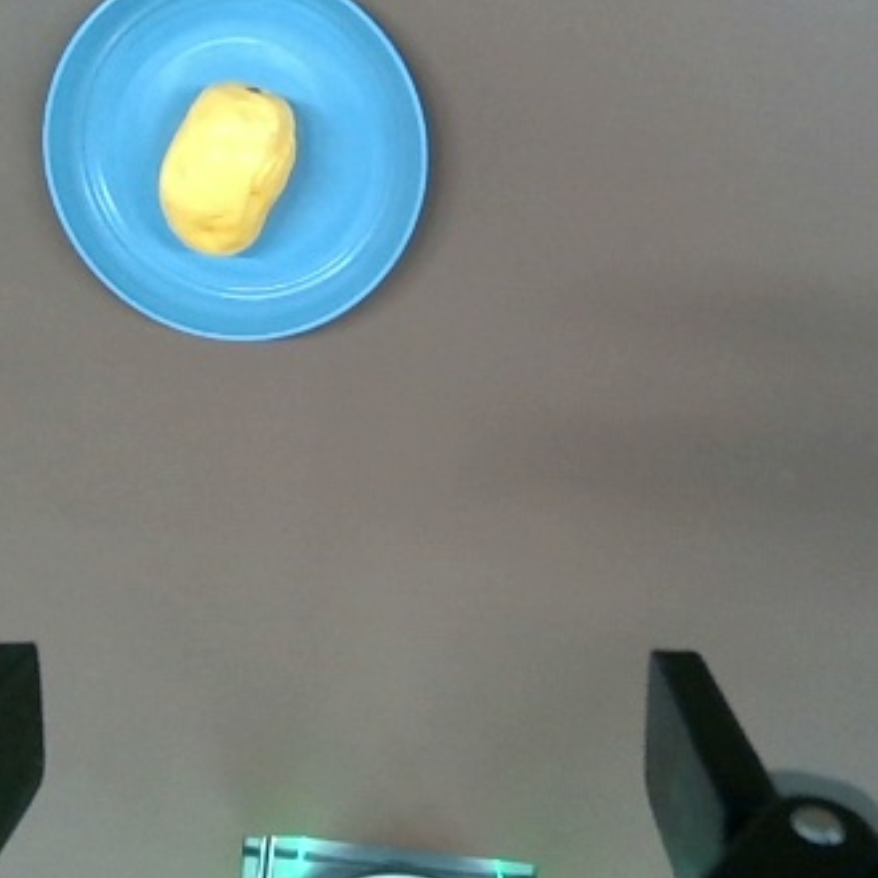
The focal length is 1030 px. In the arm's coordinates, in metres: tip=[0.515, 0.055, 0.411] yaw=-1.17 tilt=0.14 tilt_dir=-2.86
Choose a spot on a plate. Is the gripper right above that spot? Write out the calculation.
Plate: at (363, 251)
Going straight down, the gripper lands at: (404, 225)
Gap right in the image ≈ -0.023 m
Gap up in the image ≈ -0.016 m
Image right, in the arm's axes = (cos(yaw), sin(yaw)) = (cos(-1.17), sin(-1.17)) = (0.390, -0.921)
Image up, in the arm's axes = (-sin(yaw), cos(yaw)) = (0.921, 0.390)
Move = gap right · image right + gap up · image up = -0.023 · (0.390, -0.921) + (-0.016) · (0.921, 0.390) = (-0.024, 0.015) m
Target = tip + move = (0.515, 0.055) + (-0.024, 0.015) = (0.491, 0.070) m
Distance to move = √((-0.024)² + 0.015²) = 0.028 m
Lined up (within 0.02 m)? 0.028 ≥ 0.02, so no
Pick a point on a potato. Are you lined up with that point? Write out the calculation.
Potato: at (227, 168)
Going straight down, the gripper lands at: (404, 225)
Gap right in the image ≈ -0.085 m
Gap up in the image ≈ 0.034 m
Image right, in the arm's axes = (cos(yaw), sin(yaw)) = (cos(-1.17), sin(-1.17)) = (0.390, -0.921)
Image up, in the arm's axes = (-sin(yaw), cos(yaw)) = (0.921, 0.390)
Move = gap right · image right + gap up · image up = -0.085 · (0.390, -0.921) + 0.034 · (0.921, 0.390) = (-0.002, 0.092) m
Target = tip + move = (0.515, 0.055) + (-0.002, 0.092) = (0.513, 0.147) m
Distance to move = √((-0.002)² + 0.092²) = 0.092 m
Lined up (within 0.02 m)? 0.092 ≥ 0.02, so no
